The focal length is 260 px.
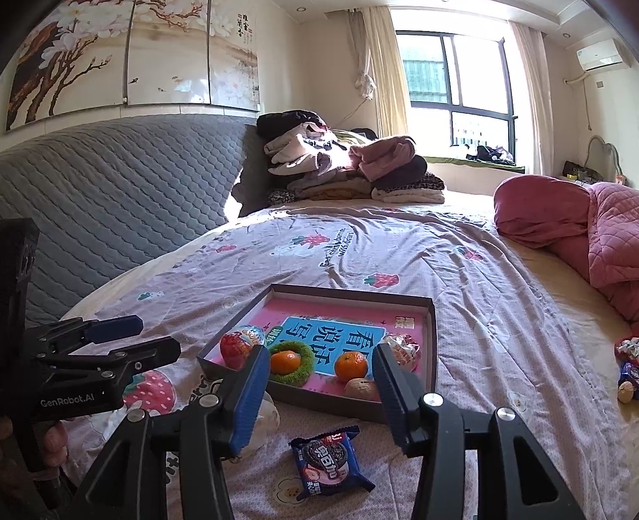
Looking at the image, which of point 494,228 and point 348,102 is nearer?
point 494,228

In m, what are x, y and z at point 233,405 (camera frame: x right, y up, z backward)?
(-0.028, -0.047, -0.071)

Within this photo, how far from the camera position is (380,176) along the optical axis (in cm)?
122.8

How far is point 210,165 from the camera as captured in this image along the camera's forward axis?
1.091m

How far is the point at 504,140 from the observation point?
8.337 ft

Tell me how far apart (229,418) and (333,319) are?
0.358m

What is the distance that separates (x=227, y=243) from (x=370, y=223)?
1.581 ft

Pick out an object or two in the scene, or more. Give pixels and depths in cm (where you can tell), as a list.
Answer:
- grey quilted headboard (116, 200): 65.5 cm
- pink quilt (611, 242)
- blue cookie packet (330, 463): 17.1 cm
- shallow box tray (430, 347)

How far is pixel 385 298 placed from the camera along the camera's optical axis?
16.85 inches

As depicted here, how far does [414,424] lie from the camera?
6.5cm

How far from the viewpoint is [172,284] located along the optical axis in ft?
1.879

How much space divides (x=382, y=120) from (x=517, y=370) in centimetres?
269.2

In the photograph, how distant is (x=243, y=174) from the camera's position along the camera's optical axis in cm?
130.6

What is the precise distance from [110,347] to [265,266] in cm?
41.2

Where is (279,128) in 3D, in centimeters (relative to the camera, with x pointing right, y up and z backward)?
(-24.3, 81.5, -142.9)

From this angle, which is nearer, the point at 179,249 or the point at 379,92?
the point at 179,249

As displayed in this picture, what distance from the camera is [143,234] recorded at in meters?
0.763

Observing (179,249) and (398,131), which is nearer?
(179,249)
